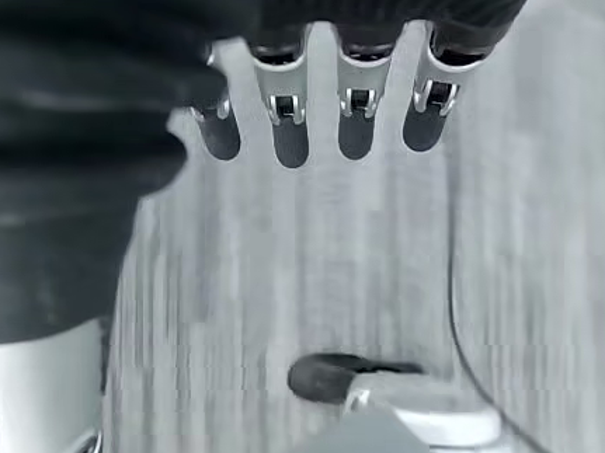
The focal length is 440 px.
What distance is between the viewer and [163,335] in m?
0.616

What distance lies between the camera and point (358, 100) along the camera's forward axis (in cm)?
17.1

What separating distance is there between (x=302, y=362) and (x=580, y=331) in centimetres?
36.6

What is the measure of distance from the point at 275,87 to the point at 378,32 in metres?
0.047

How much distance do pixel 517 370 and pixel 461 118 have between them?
348 millimetres

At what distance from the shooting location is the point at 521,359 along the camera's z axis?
1.964ft

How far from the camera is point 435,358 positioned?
0.601 meters

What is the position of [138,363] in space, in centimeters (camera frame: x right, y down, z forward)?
(-23.6, 19.8, 61.3)

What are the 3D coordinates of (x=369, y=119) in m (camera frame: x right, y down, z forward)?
(0.026, -0.042, 0.182)

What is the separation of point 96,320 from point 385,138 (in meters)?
0.601

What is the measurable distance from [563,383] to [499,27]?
63.1 cm

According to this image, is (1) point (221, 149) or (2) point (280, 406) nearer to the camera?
(1) point (221, 149)

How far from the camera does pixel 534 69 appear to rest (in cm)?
64.1

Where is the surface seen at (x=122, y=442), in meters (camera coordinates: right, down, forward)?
(-0.257, 0.309, 0.602)

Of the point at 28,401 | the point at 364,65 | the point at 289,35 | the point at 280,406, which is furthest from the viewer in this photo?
the point at 280,406

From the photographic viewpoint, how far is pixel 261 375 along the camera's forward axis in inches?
23.74

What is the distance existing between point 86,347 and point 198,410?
0.594m

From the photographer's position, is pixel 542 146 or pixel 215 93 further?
pixel 542 146

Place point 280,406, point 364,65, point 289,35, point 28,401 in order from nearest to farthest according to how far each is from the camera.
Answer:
point 28,401, point 289,35, point 364,65, point 280,406

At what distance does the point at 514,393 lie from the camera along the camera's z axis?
0.594 m

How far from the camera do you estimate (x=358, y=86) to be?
0.161 metres

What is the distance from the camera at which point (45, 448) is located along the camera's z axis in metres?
0.069

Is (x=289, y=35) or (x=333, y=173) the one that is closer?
(x=289, y=35)
